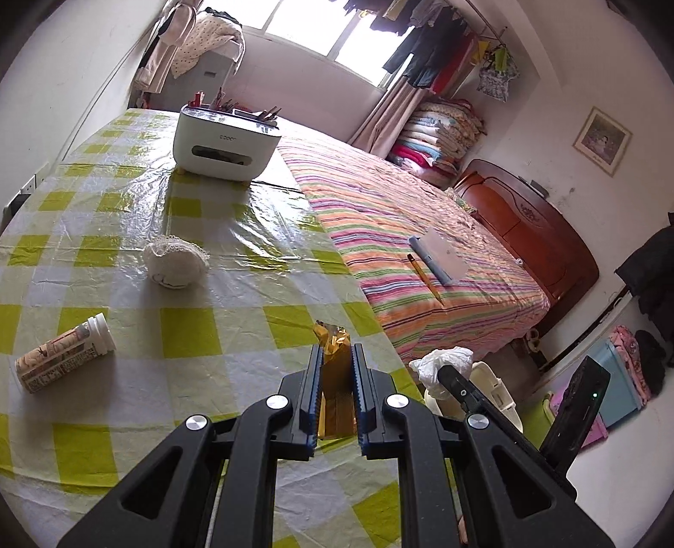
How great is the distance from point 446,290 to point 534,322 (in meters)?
1.34

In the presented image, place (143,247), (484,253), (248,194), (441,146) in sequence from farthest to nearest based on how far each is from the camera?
(441,146) → (484,253) → (248,194) → (143,247)

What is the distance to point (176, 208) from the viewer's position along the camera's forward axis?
0.33 metres

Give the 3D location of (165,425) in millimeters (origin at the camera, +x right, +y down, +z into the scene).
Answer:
(-130, 112, 142)

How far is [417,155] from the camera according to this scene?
2439 mm

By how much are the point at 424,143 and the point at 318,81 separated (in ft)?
4.17

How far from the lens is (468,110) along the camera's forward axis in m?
2.10

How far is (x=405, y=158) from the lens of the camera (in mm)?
2562

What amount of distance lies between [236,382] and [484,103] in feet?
11.17

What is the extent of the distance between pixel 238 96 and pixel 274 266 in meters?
2.47

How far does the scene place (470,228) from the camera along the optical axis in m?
1.54

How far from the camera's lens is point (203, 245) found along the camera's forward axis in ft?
1.01

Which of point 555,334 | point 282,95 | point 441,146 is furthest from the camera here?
point 441,146

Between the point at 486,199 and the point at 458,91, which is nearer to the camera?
the point at 486,199

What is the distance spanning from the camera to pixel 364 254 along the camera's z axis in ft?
1.64

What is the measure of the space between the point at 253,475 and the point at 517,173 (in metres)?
2.81

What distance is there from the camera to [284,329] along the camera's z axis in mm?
275

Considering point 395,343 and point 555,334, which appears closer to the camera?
point 395,343

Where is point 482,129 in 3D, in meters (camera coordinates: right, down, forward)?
(1.610, -1.624, 2.271)

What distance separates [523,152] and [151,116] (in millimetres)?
2850

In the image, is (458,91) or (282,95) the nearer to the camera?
(282,95)

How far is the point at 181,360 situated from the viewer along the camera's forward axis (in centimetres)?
19.0

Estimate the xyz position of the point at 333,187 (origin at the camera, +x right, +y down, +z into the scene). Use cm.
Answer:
(-1.0, -24.2, 70.5)
